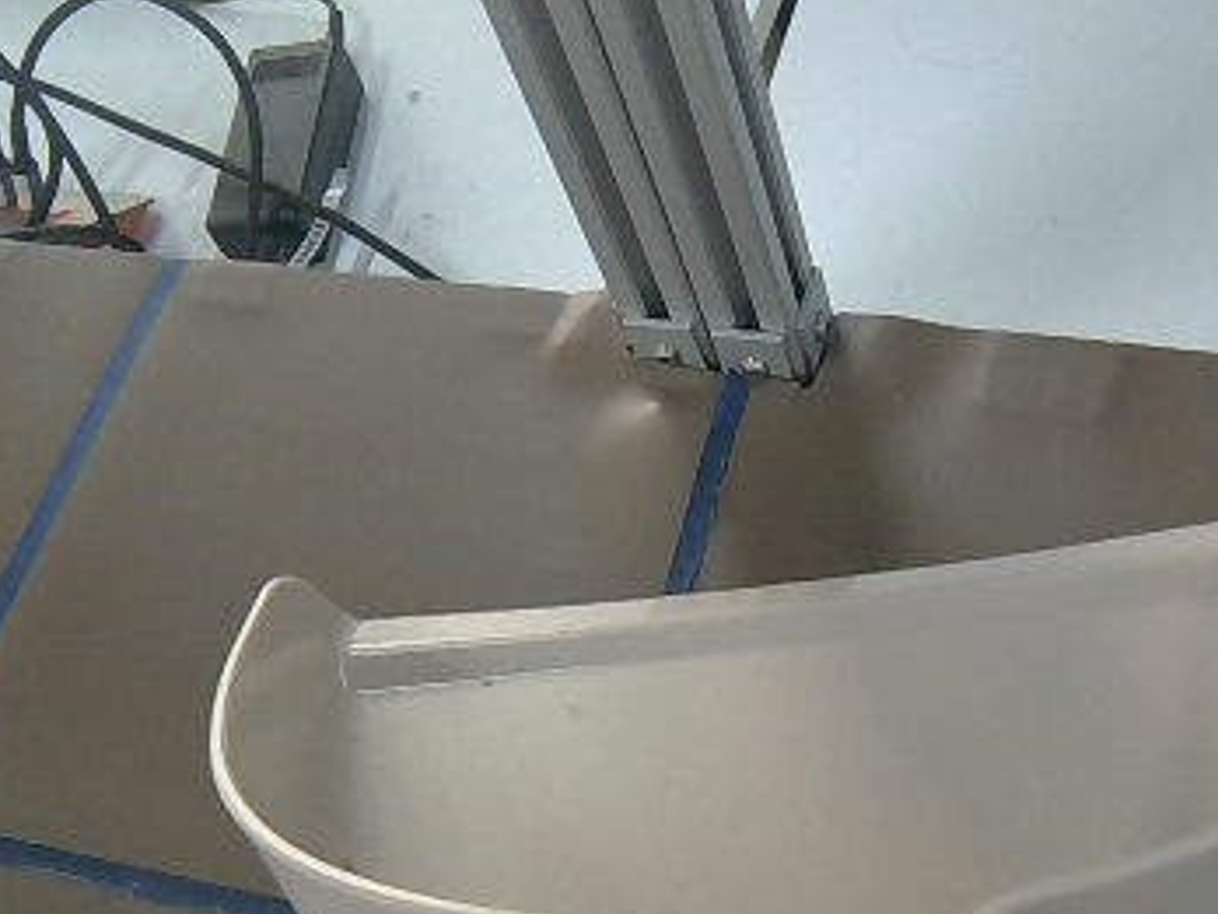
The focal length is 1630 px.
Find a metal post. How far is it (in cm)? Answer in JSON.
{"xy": [645, 127], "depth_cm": 45.5}
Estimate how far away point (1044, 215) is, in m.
0.650
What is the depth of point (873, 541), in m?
0.511
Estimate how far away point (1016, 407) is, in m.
0.521
